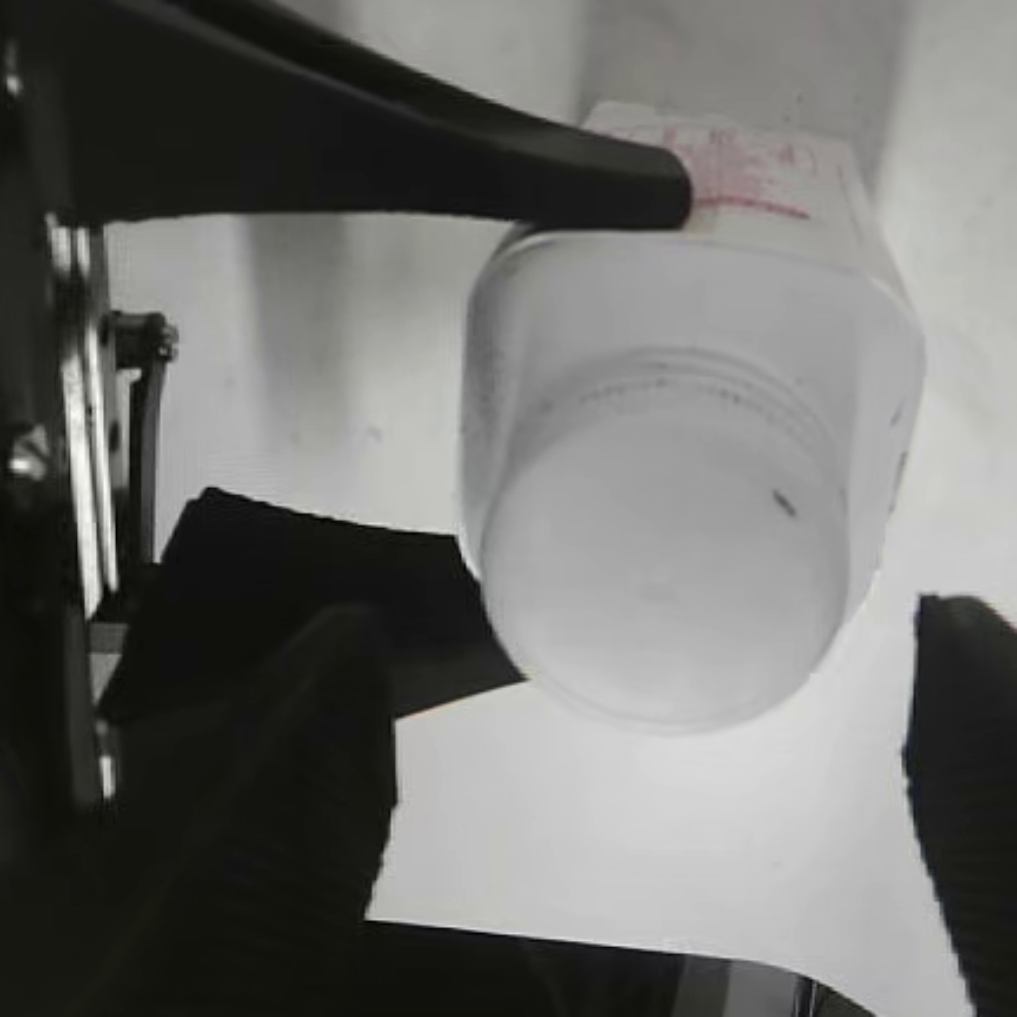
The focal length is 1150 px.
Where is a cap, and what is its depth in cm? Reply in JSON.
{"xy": [662, 570], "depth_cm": 11.9}
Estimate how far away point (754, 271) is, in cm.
13.2
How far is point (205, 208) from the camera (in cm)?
12.3
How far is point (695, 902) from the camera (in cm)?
30.4
